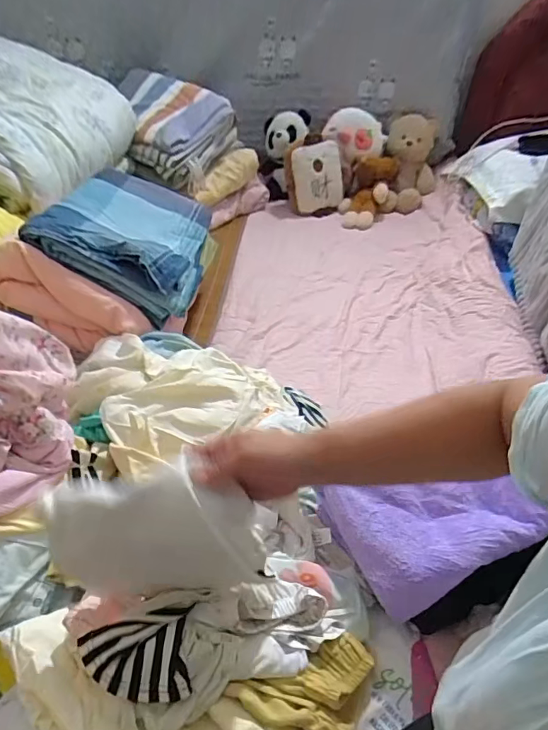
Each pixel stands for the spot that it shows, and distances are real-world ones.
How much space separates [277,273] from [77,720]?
3.650 ft

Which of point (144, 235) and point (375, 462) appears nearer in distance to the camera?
point (375, 462)

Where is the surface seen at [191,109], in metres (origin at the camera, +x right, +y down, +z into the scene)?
(-0.213, -0.625, 1.465)

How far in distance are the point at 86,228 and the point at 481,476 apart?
2.712 feet

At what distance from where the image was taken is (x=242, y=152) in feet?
5.403

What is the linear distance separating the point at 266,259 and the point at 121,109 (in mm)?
507

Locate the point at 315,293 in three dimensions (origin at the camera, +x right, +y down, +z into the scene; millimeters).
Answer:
(105, -158, 1300)

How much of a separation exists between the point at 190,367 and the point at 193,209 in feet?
1.709

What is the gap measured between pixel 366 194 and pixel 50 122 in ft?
3.020

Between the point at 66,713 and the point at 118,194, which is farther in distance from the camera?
the point at 118,194

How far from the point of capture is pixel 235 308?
1206mm

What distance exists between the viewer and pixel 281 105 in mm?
1880

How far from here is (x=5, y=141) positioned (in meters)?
1.061

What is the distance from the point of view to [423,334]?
115.4 centimetres

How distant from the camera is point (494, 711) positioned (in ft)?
0.768

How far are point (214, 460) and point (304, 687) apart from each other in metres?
0.269

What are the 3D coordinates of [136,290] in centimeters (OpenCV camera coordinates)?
(-24.8, -11.8, 93.6)

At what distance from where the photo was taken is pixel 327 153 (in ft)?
5.380

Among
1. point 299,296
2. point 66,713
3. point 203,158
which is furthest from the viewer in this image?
point 203,158

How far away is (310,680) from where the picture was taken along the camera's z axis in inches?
17.95

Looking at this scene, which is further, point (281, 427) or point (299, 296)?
point (299, 296)

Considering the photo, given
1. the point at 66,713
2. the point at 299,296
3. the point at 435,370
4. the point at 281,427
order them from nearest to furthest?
the point at 66,713 < the point at 281,427 < the point at 435,370 < the point at 299,296

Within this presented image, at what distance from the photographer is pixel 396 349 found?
1.115 m
